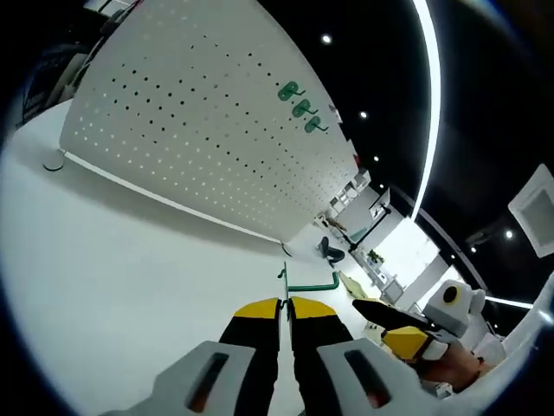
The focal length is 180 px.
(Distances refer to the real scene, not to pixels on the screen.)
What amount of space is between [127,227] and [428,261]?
637.7 centimetres

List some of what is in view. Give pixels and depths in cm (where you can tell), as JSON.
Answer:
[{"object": "white perforated mounting plate", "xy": [185, 131], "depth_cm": 25.0}, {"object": "white bench", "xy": [104, 259]}, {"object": "green hook assembly", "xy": [311, 288]}]

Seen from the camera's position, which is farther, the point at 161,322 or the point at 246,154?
the point at 246,154

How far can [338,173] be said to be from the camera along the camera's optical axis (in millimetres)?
532

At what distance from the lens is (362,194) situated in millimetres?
5706

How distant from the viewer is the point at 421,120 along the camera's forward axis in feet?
6.633

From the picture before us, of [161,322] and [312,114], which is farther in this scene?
[312,114]

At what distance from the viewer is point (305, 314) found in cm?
8.0

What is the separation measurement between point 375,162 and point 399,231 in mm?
2318

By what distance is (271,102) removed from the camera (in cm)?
29.0

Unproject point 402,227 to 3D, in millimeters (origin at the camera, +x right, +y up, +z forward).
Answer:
(3822, -484, 4874)

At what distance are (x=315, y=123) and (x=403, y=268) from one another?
5.845m

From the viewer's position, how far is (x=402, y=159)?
338.2cm

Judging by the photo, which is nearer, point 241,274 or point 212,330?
point 212,330

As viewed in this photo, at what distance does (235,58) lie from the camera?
0.204 metres

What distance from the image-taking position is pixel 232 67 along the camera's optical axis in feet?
0.698

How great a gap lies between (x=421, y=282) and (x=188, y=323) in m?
6.227

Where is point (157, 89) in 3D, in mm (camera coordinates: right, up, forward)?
(-183, 181, 178)
